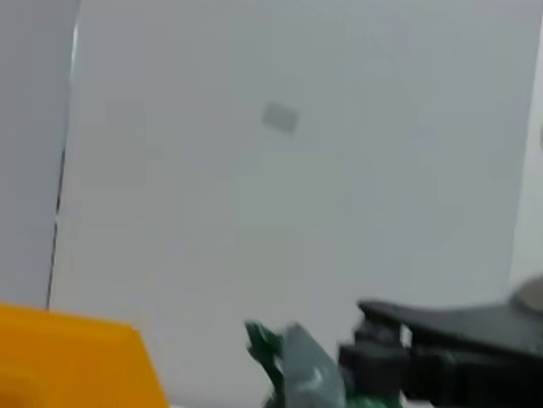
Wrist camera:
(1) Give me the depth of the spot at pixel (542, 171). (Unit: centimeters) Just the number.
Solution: 255.7
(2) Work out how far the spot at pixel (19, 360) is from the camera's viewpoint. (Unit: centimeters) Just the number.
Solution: 56.5
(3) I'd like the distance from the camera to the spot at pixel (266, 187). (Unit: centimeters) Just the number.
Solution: 85.7
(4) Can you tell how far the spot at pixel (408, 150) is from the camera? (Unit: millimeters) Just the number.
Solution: 834
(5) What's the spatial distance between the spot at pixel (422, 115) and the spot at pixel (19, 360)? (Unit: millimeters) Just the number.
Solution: 418
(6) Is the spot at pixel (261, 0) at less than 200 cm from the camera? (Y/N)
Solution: Y
